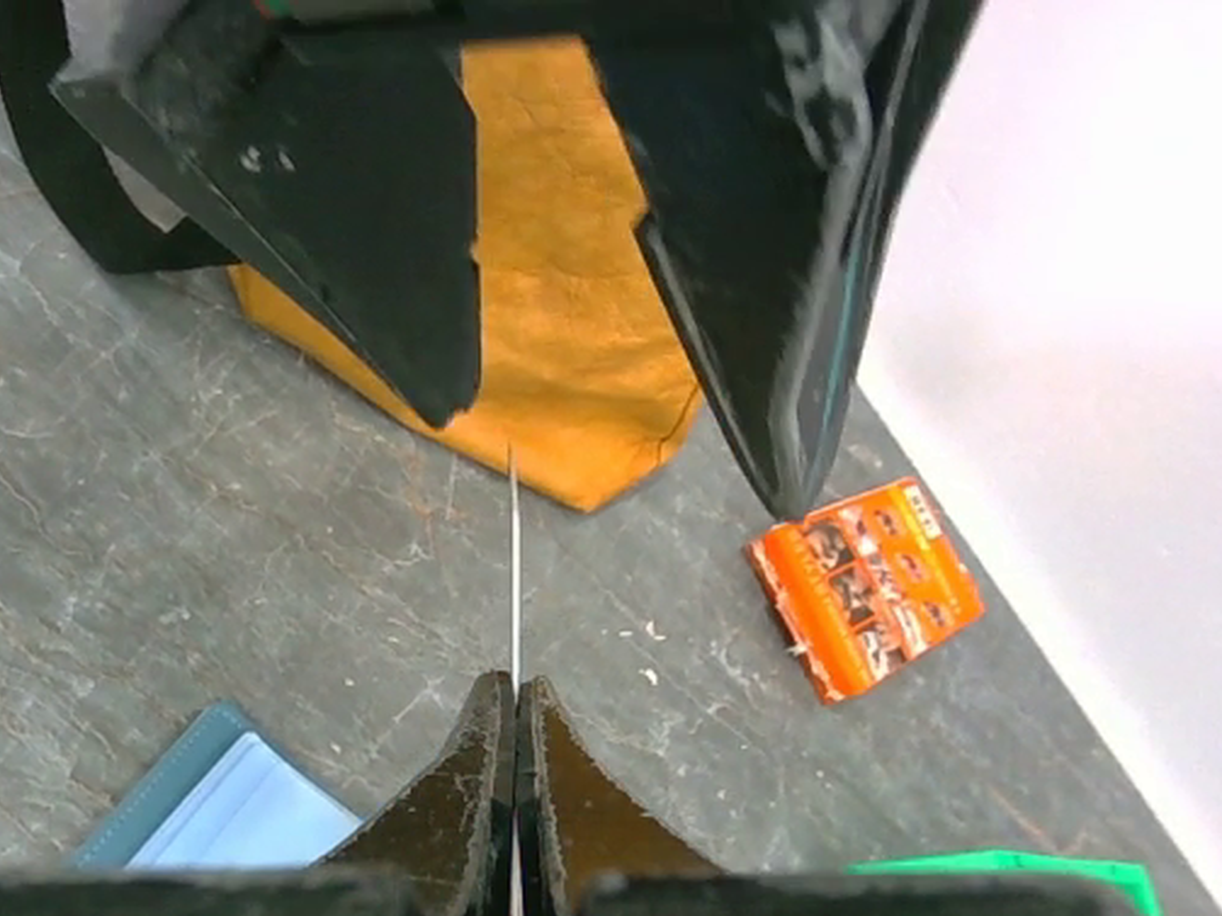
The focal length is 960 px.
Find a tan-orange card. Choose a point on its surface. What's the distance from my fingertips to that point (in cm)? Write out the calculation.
Where the fingertips would meet: at (514, 699), depth ~ 14.9 cm
Tan-orange card: at (868, 584), depth ~ 54.3 cm
Forward = object depth - fingertip depth = 54.3 - 14.9 = 39.4 cm
Right of the fingertips ~ 19.7 cm
Down from the fingertips ~ -1.9 cm
Straight-line distance = sqrt(forward**2 + right**2 + down**2) = sqrt(39.4**2 + 19.7**2 + (-1.9)**2) = 44.1 cm
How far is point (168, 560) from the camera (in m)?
0.33
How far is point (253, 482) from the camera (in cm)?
36.5
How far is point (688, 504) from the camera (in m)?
0.52
